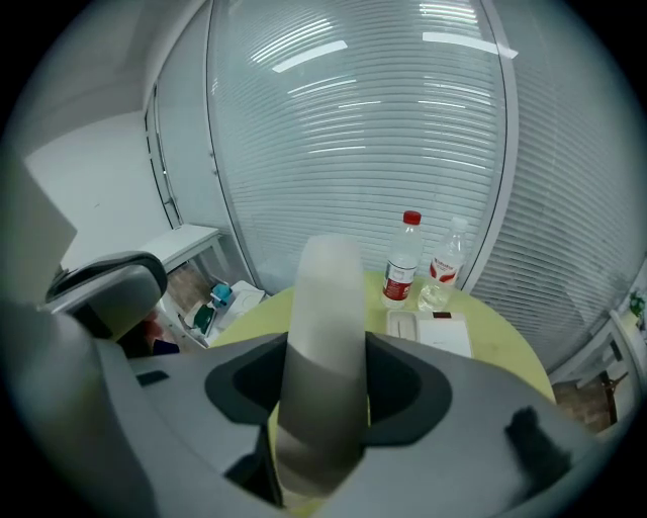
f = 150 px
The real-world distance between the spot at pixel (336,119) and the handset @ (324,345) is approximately fifty-two centimetres.
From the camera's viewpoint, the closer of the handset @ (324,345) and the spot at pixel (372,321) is the handset @ (324,345).
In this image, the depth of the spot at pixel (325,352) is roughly nine centimetres.
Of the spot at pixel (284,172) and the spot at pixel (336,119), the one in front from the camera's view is the spot at pixel (336,119).
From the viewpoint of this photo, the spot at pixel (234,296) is seventy-four centimetres away.
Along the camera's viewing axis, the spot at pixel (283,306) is thirty-eight centimetres out.
